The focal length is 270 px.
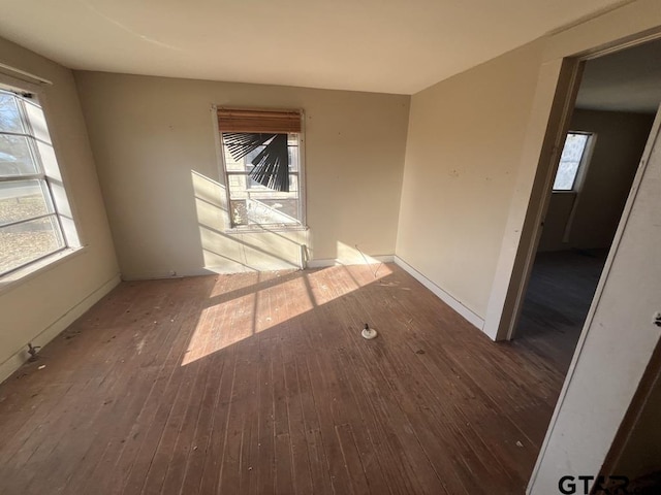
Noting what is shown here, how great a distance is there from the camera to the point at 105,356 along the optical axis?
2.16m

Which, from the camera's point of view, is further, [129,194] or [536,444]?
[129,194]

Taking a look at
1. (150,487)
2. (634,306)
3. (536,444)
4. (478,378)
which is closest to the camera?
(634,306)

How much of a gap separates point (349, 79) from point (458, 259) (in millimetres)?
2302

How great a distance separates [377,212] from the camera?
13.0 ft

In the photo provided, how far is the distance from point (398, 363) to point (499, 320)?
1.01 m

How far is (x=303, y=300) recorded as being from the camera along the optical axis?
10.1 feet

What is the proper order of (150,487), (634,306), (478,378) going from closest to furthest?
(634,306) < (150,487) < (478,378)

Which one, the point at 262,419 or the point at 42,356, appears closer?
the point at 262,419

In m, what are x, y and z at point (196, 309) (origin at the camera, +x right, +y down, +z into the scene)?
(-1.43, 0.67, 2.84)

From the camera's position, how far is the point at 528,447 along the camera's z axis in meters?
1.52

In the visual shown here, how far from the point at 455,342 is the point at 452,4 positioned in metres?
2.43

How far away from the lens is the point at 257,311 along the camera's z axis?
282 centimetres

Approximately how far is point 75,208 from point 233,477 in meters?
2.89

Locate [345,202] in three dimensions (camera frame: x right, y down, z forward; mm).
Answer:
(214, -642, 3799)

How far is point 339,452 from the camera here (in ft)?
4.81

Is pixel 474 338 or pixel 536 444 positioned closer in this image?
pixel 536 444

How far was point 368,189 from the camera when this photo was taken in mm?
3822

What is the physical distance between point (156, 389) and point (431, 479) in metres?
1.80

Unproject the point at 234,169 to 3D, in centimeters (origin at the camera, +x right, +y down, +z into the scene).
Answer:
(-121, -99, 336)

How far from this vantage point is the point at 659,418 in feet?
3.28

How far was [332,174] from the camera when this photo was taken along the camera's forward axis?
363 centimetres

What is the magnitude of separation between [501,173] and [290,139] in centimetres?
241
